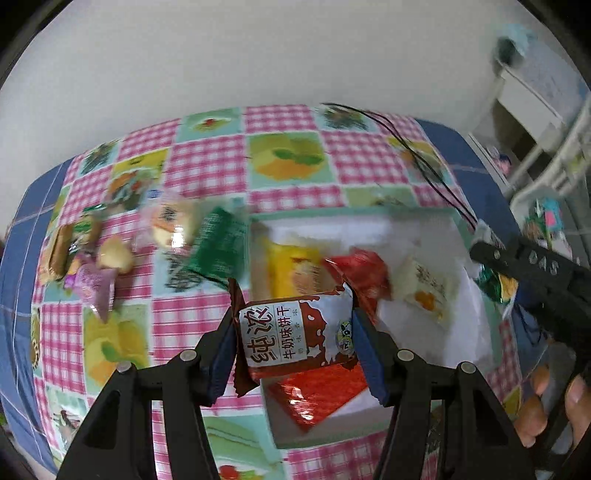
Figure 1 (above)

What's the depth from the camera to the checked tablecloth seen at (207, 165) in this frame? 28.8 centimeters.
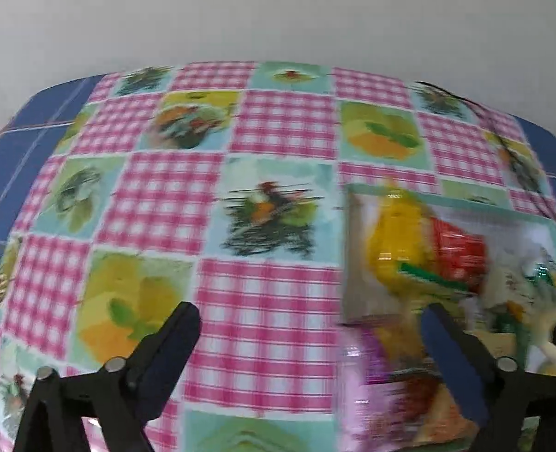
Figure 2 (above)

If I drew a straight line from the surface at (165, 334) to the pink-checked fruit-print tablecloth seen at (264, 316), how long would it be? 13.8 centimeters.
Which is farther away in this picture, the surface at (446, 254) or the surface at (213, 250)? The surface at (213, 250).
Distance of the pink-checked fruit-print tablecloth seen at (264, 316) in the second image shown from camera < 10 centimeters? No.
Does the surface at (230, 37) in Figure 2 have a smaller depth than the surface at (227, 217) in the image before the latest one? No.
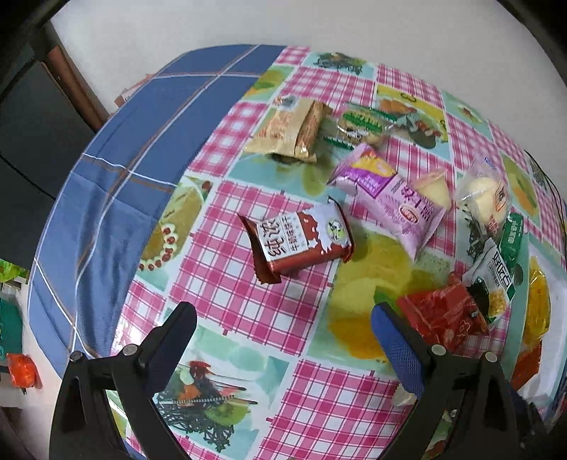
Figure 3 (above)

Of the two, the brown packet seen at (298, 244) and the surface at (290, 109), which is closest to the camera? The brown packet seen at (298, 244).
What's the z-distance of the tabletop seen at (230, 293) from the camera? 16.8 centimeters.
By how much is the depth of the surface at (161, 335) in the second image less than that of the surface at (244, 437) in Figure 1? 7.7 centimeters.
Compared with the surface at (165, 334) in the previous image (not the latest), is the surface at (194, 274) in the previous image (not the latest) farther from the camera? Yes.
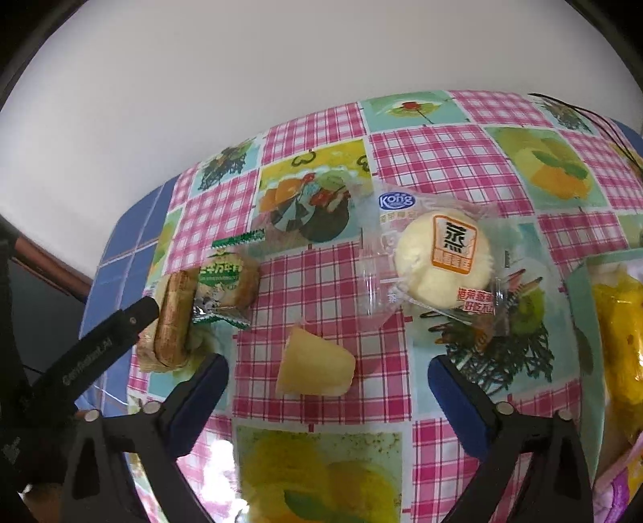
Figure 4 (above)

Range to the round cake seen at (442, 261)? 10.5 centimeters.
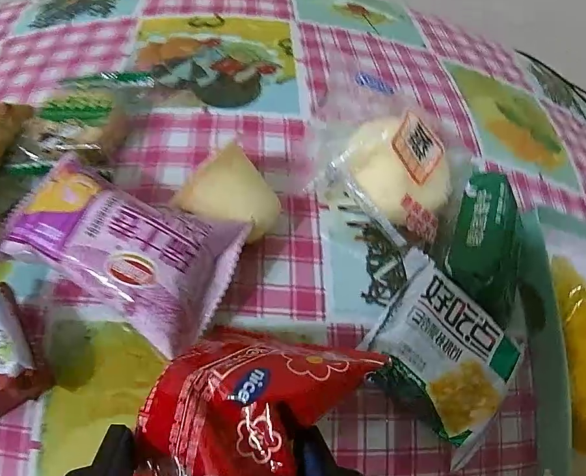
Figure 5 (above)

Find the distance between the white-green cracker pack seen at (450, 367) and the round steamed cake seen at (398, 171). 8.7 centimeters.
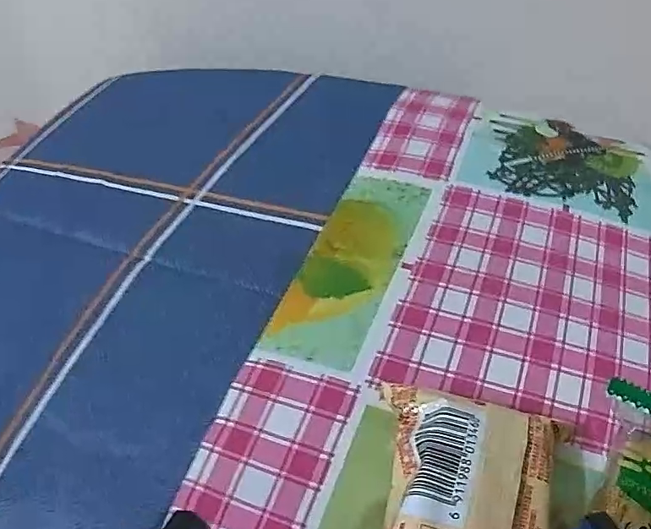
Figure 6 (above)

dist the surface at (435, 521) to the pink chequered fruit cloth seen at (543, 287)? 12.7 centimeters.
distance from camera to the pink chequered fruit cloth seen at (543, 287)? 20.9 centimeters.
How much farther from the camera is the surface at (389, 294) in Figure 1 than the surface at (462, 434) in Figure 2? 10.0 centimeters.
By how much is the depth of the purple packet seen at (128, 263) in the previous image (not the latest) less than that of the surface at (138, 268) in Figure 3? 4.6 centimeters.
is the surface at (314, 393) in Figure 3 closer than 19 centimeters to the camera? Yes.
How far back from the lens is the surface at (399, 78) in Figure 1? 33.3 centimeters.
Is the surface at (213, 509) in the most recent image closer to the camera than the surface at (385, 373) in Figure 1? No.
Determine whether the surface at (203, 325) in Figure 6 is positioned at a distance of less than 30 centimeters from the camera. Yes.
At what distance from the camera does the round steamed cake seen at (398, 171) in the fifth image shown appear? 17.8 centimeters.
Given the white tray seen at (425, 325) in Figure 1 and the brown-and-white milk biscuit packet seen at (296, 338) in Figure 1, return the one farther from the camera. The white tray.
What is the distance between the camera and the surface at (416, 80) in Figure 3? 24.7 centimeters.
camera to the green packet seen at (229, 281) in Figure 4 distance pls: 17.4 centimeters.
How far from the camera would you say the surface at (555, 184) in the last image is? 25.2 centimeters.
